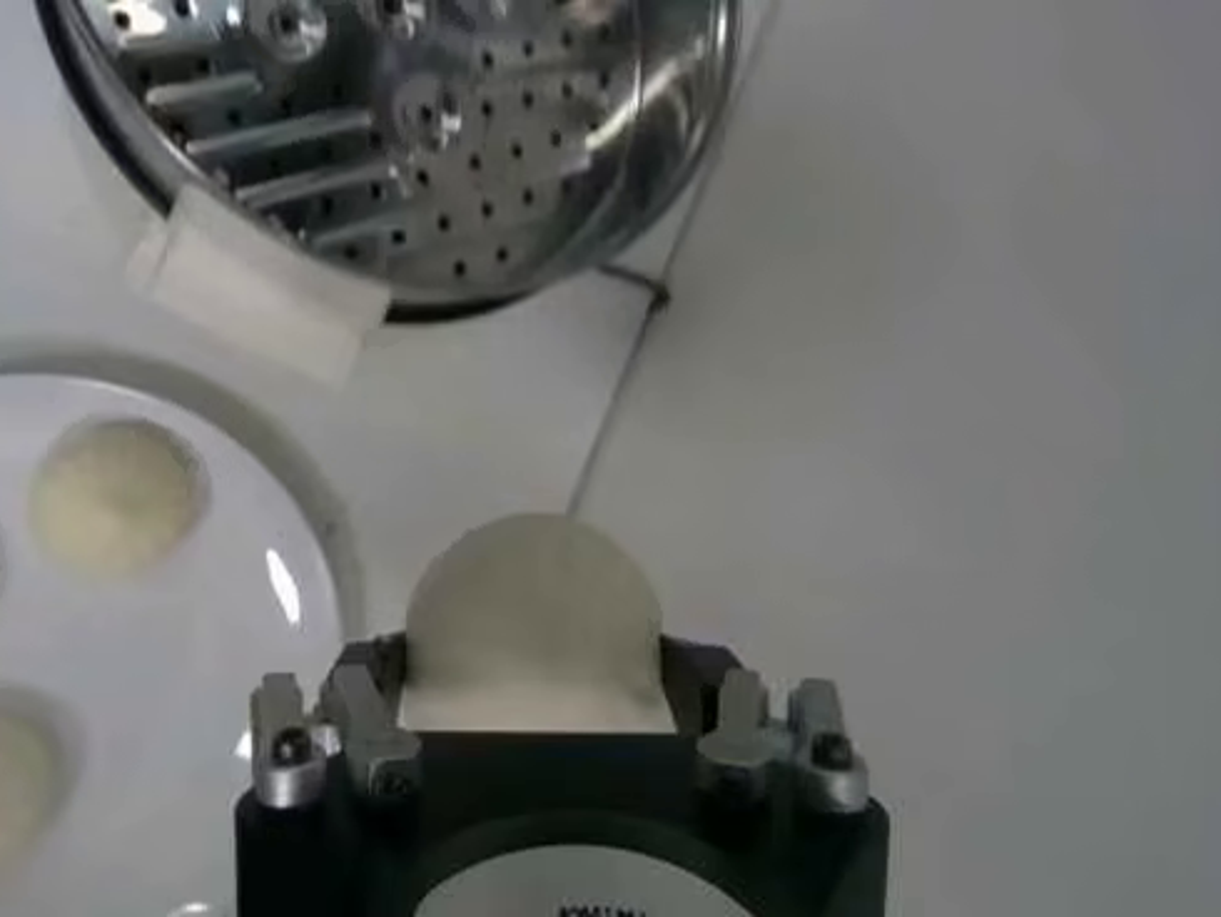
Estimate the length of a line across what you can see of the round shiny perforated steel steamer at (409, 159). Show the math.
Physical size ≈ 24.7 cm
Opposite edges: (118, 159), (701, 159)
Size in the image = 701 - 118 = 583 px
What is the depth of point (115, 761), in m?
0.452
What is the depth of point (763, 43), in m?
0.677
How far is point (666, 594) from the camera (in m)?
0.610
